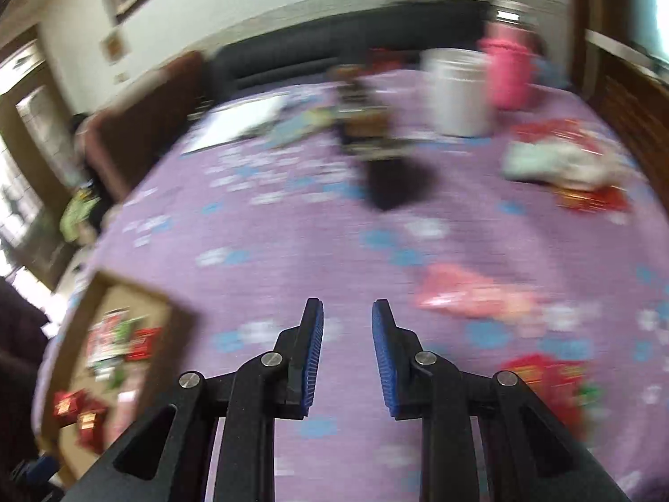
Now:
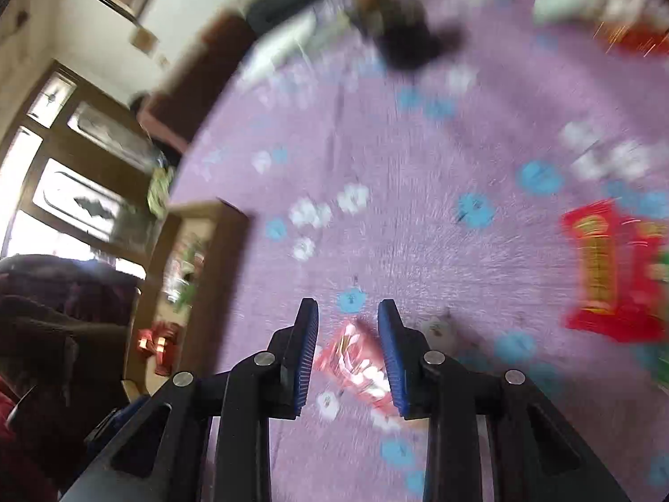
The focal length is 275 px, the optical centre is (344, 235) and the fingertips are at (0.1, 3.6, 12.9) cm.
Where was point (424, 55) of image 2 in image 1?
[399, 195]
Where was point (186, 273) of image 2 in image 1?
[120, 353]
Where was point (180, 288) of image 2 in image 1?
[112, 366]
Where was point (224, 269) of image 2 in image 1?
[165, 365]
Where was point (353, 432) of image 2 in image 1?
out of view
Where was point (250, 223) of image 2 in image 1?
[196, 323]
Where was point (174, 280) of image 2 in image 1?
[101, 351]
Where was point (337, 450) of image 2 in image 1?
out of view
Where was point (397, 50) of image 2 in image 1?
[375, 180]
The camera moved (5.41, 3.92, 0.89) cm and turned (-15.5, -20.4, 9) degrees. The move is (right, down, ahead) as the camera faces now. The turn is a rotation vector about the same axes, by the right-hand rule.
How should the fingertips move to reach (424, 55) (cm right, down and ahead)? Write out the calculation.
Match in image 1: (399, 195)
Lens distortion: too large to triangulate
Estimated depth ≈ 20.1 cm
Right of the camera ≈ 7.2 cm
Down from the camera ≈ -16.2 cm
From the fingertips = (right, down, depth) - fingertips = (7.2, -16.2, 20.1) - (0.1, 3.6, 12.9) = (7.1, -19.8, 7.2) cm
Is that point where the fingertips would close? no
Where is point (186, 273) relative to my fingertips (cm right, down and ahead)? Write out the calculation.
Match in image 1: (120, 353)
Lens distortion: too large to triangulate
Estimated depth ≈ 28.0 cm
Right of the camera ≈ -18.3 cm
Down from the camera ≈ 4.4 cm
From the fingertips = (right, down, depth) - fingertips = (-18.3, 4.4, 28.0) - (0.1, 3.6, 12.9) = (-18.4, 0.8, 15.1) cm
Is that point where the fingertips would close? no
